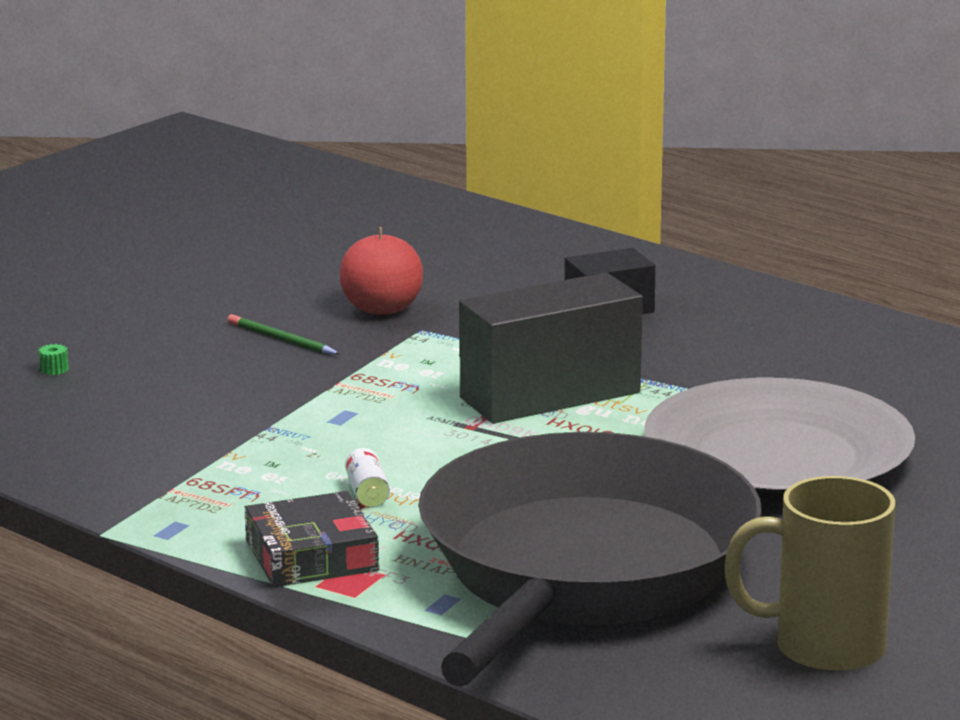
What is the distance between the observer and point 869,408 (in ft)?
6.91

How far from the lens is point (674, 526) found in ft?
6.40

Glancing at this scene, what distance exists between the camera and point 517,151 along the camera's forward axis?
133.94 inches

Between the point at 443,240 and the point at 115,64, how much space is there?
9.520ft

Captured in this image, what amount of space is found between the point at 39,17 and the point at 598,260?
10.286 feet

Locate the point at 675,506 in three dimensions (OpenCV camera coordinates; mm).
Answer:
(143, 107, 1971)

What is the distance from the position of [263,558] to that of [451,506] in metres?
0.14

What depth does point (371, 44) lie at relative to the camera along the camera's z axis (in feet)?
17.19

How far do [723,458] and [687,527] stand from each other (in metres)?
0.12

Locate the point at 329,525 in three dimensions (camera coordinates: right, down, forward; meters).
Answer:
(-0.106, 0.116, 1.900)

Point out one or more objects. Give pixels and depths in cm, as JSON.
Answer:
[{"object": "pen", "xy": [281, 335], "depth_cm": 228.2}, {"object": "mug", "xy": [826, 571], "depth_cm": 173.9}]

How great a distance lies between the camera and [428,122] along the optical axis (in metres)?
5.29

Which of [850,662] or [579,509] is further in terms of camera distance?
[579,509]

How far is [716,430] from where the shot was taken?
210.2cm

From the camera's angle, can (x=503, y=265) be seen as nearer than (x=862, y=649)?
No

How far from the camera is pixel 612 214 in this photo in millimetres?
3331

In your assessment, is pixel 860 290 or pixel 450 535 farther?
pixel 860 290

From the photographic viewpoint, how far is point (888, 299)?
4.54 meters
